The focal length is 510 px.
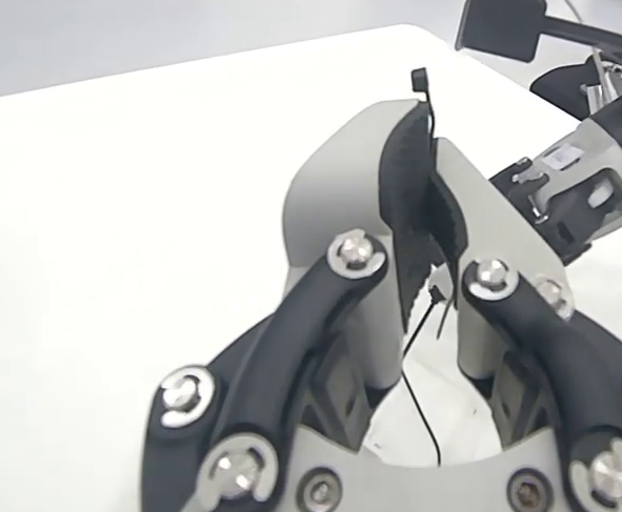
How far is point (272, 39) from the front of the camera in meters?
1.953

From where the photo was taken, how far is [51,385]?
26.5 cm

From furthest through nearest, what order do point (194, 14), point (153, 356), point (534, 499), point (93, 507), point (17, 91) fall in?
point (194, 14), point (17, 91), point (153, 356), point (93, 507), point (534, 499)

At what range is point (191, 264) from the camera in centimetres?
32.8

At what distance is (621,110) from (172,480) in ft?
0.827

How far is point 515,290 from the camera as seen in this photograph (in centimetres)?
8.4

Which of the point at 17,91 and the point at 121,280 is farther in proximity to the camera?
the point at 17,91

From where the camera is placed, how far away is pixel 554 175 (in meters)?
0.231

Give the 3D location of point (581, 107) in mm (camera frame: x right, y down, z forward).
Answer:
(589, -313, 990)

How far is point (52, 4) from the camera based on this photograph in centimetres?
172.5

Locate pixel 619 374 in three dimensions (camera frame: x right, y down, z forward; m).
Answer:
(0.046, 0.019, 0.073)

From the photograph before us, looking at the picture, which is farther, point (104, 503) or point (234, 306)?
point (234, 306)

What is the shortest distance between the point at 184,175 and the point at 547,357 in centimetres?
33.7

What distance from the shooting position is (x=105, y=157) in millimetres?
374

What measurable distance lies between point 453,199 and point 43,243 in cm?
27.6

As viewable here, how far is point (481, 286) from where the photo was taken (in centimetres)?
8.6

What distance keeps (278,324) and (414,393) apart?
229 millimetres

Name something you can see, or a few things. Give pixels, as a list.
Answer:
- zip tie [422, 79]
